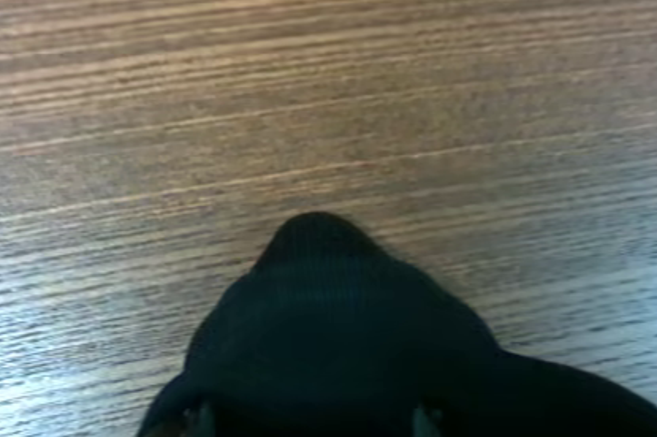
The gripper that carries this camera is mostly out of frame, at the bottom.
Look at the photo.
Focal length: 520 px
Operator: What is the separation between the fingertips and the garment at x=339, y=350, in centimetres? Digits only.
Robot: 1.5
